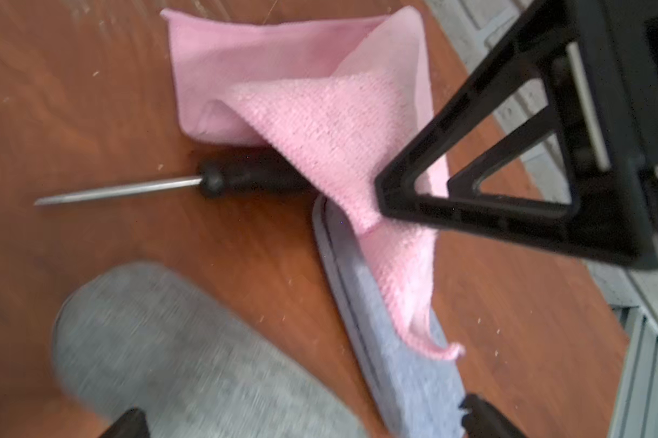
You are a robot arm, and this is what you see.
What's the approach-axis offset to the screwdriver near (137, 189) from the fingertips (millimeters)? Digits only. 110
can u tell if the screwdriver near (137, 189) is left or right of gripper left
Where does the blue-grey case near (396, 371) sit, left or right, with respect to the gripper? right
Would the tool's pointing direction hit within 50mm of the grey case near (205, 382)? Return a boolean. false
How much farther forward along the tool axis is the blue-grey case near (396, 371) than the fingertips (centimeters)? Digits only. 8.4
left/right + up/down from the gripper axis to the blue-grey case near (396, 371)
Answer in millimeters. right: 48, then down: 89
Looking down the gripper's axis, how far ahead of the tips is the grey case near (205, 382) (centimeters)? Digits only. 4.5
